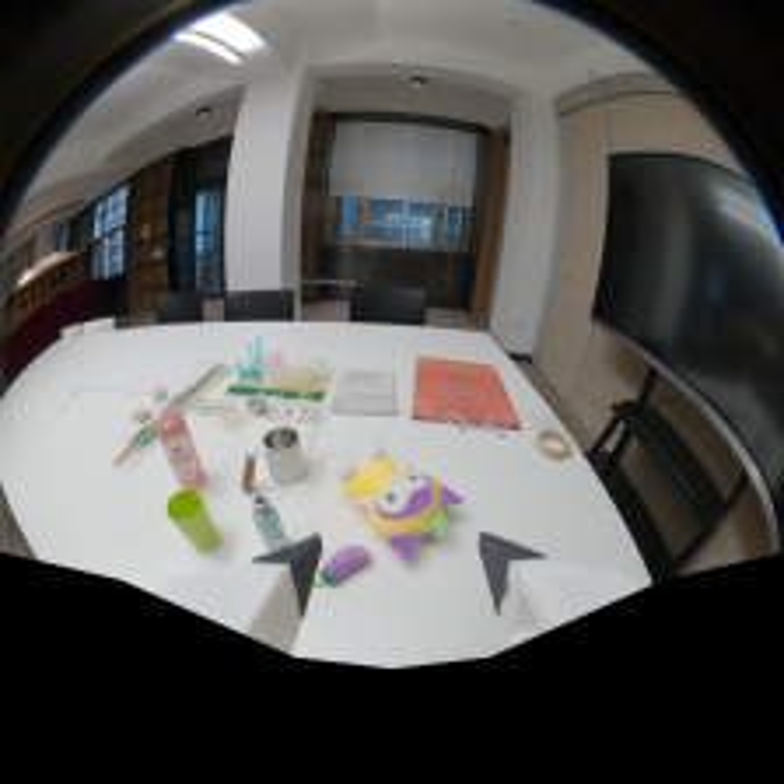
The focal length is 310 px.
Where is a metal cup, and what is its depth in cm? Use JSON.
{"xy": [285, 456], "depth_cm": 52.5}
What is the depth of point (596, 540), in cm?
44.8
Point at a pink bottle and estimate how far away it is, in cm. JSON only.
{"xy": [180, 453], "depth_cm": 45.2}
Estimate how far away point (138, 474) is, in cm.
49.2
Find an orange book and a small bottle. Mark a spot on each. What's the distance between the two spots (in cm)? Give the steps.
Orange book: at (467, 393), depth ≈ 89.1 cm
Small bottle: at (267, 519), depth ≈ 38.0 cm
Offset across the image ≈ 43.6 cm
Depth offset = 89.1 - 38.0 = 51.1 cm
Distance = √(offset across the image² + depth offset²) = √(43.6² + 51.1²) = 67.2 cm
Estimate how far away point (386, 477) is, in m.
0.502
